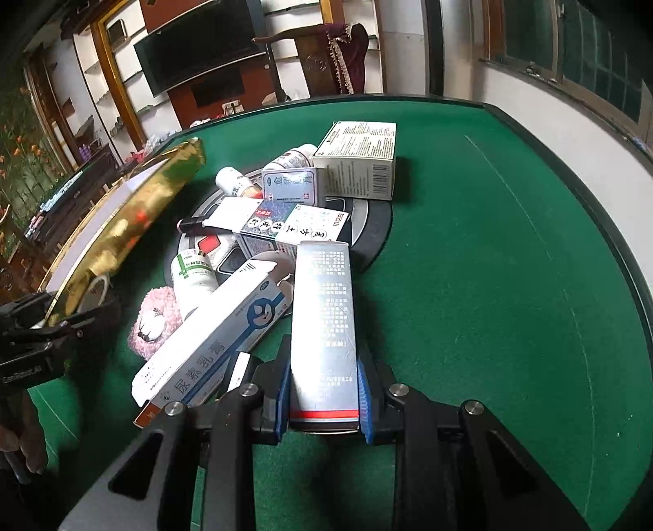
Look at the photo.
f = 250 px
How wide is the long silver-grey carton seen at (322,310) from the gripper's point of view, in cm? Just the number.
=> 2.7
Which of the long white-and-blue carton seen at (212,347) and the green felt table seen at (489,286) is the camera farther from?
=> green felt table
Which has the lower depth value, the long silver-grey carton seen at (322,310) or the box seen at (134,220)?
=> long silver-grey carton
